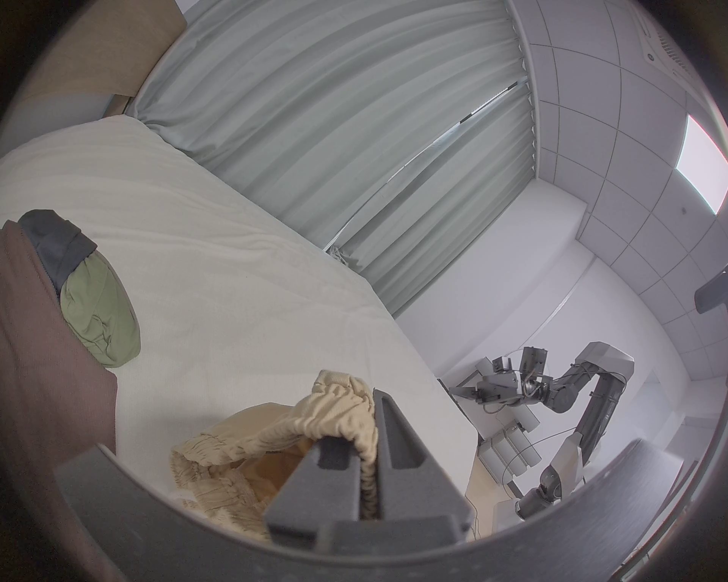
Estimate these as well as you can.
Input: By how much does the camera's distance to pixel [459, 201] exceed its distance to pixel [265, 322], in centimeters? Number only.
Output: 121.7
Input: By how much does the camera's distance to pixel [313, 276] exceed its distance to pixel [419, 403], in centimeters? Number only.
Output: 16.7
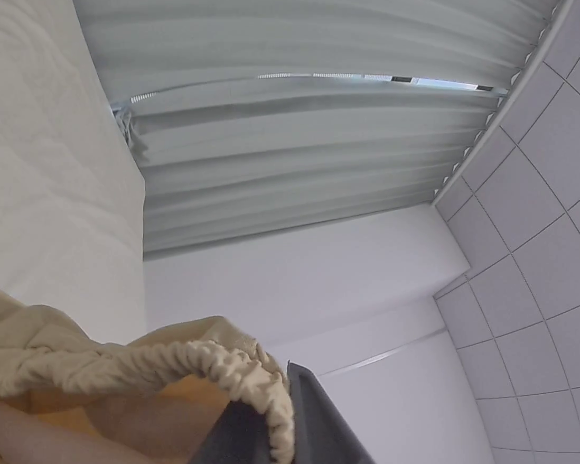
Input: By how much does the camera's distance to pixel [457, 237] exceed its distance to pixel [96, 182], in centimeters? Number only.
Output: 169.4
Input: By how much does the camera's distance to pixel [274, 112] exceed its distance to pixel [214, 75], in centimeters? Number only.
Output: 22.5
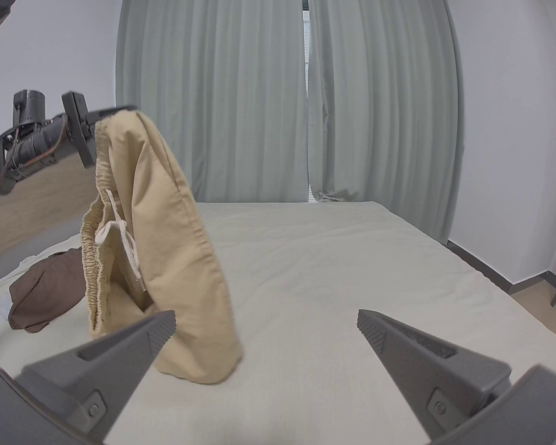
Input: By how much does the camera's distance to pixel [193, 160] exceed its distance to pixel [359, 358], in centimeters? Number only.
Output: 102.9
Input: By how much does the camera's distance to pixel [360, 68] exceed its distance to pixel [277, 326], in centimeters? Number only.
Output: 67.0
